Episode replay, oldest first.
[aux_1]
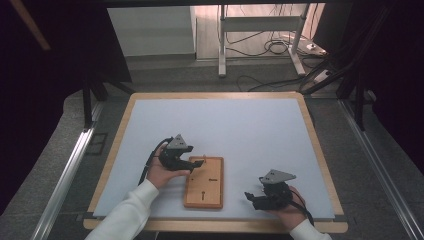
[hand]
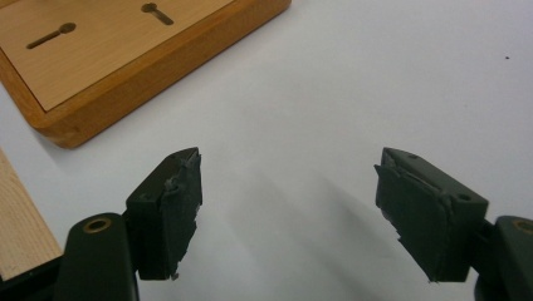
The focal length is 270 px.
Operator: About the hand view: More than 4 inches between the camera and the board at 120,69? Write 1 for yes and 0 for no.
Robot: 1
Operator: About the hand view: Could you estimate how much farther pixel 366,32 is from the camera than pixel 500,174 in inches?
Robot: 2.0
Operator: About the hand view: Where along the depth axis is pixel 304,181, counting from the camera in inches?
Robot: 5.0
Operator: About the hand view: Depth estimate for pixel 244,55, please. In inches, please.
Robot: 6.7
